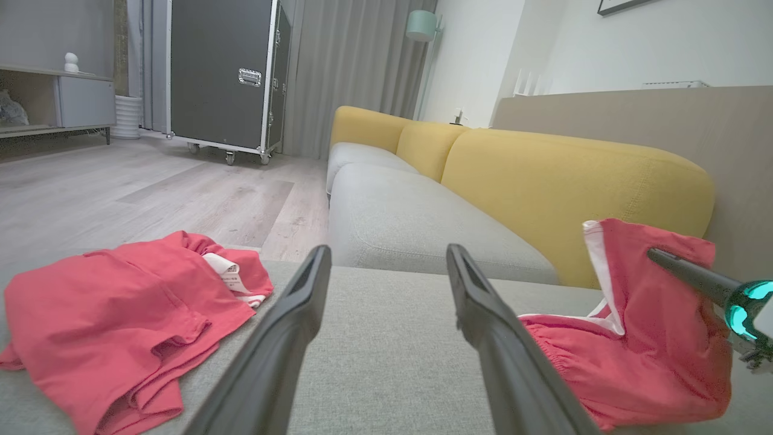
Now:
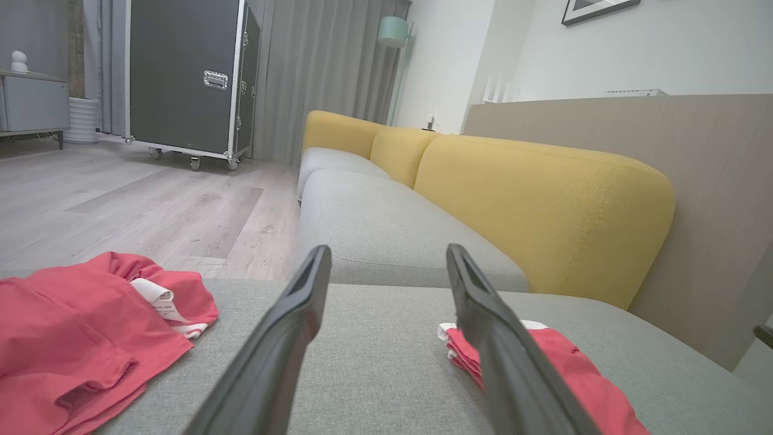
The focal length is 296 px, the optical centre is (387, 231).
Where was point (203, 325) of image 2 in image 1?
[261, 296]
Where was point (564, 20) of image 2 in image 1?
[600, 10]
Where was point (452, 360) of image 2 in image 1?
hidden
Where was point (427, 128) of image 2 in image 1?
[455, 122]
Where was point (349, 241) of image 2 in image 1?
[380, 231]
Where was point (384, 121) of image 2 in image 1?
[411, 115]
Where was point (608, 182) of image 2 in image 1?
[644, 175]
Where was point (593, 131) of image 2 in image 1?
[629, 124]
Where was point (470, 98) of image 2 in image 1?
[499, 92]
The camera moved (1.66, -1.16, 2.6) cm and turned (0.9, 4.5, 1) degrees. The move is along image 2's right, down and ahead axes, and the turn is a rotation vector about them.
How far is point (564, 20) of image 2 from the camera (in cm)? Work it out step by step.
In image 1: (600, 10)
Lens distortion: too large to triangulate
Estimated depth ≈ 149.2 cm
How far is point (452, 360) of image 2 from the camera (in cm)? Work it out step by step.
In image 1: hidden, so can't triangulate
Estimated depth ≈ 30.6 cm
